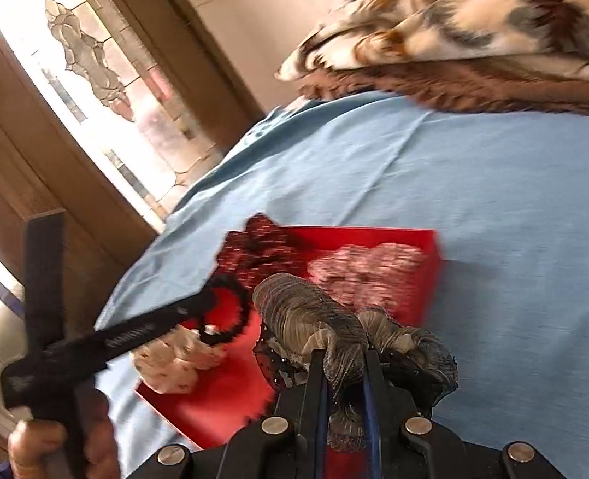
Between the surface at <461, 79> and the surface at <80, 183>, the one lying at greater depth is the surface at <80, 183>.
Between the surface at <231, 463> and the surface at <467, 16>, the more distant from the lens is the surface at <467, 16>.
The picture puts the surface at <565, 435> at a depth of 12.2 centimetres.
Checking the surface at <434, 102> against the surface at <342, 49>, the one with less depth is the surface at <434, 102>.
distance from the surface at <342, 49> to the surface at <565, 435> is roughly 64.3 centimetres
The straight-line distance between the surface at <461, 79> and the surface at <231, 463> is 54.7 centimetres.
